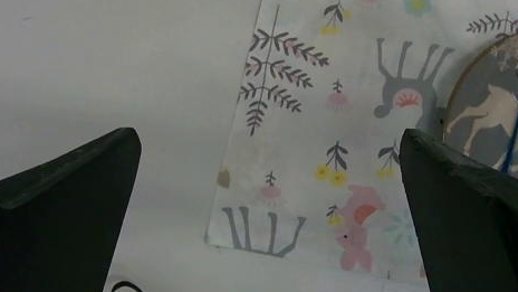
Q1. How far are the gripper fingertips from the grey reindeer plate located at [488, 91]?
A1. 30.5 centimeters

